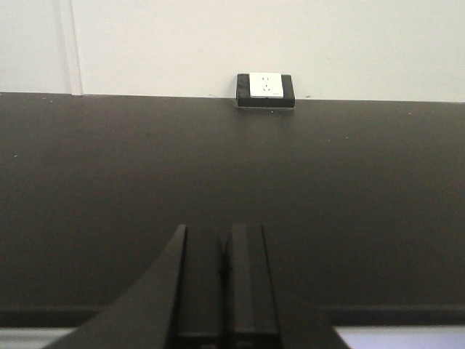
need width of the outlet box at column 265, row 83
Close to 8.4 cm.
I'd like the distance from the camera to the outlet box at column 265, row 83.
Approximately 93.4 cm.
